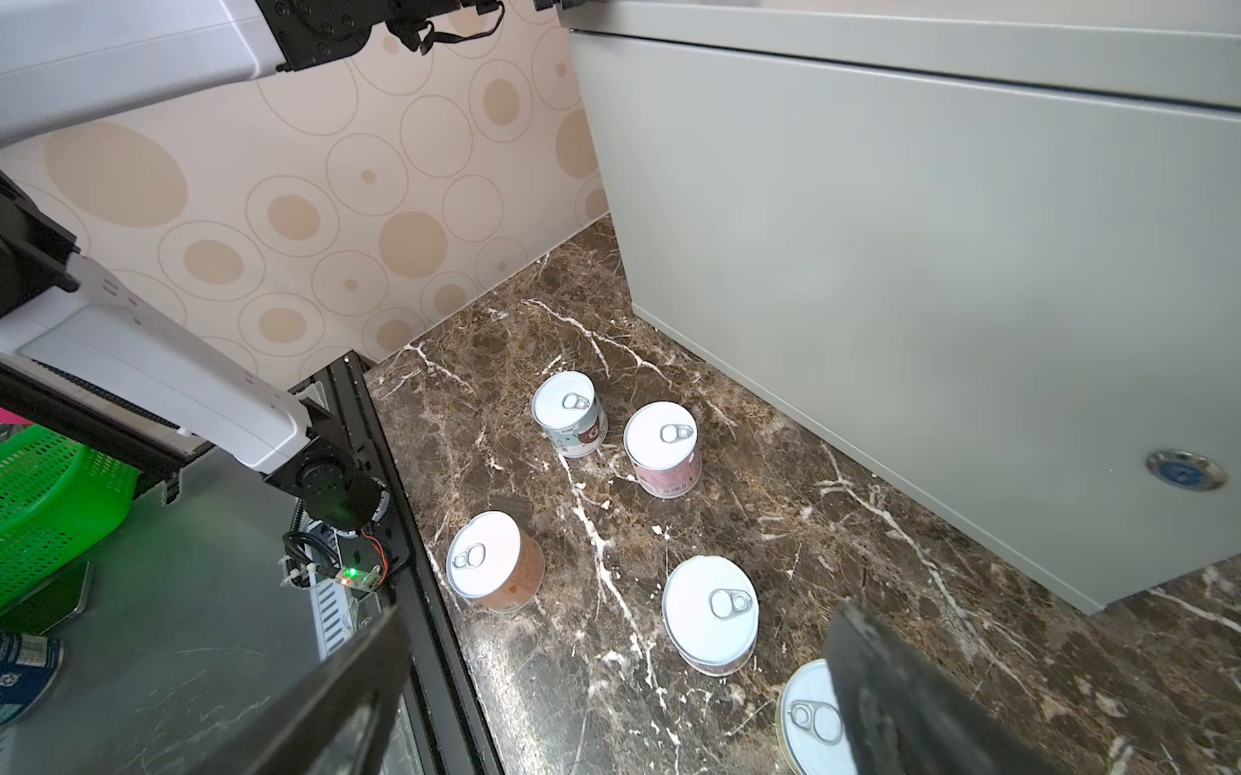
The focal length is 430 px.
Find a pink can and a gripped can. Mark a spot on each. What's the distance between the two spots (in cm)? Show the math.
Pink can: at (661, 429), depth ≈ 44.6 cm
Gripped can: at (566, 407), depth ≈ 48.9 cm
Difference in the image plane ≈ 10.4 cm
Depth difference = 48.9 - 44.6 = 4.3 cm
Total distance = √(difference in the image plane² + depth difference²) = √(10.4² + 4.3²) = 11.3 cm
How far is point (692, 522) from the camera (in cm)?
44.5
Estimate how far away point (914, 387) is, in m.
0.329
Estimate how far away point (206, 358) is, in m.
0.346
